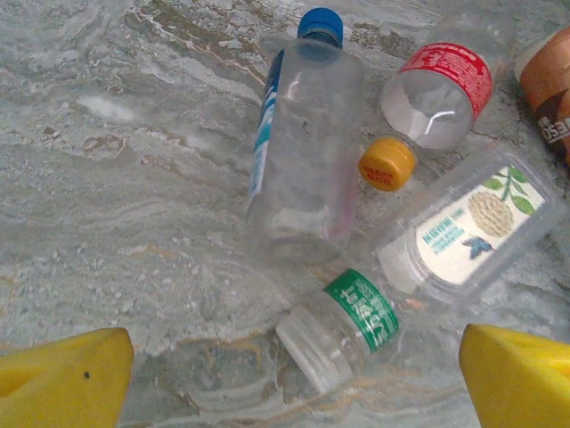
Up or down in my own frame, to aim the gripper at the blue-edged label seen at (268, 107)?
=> up
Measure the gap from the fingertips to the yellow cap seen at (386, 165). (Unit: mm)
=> 131 mm
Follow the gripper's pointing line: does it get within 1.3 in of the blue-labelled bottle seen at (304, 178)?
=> yes
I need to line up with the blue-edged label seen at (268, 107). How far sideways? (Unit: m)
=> left 0.013 m
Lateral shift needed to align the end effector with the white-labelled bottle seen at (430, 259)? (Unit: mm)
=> right 63 mm
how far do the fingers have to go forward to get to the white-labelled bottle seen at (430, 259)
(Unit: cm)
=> 6.9 cm
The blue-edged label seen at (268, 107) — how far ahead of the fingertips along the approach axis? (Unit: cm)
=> 11.8 cm
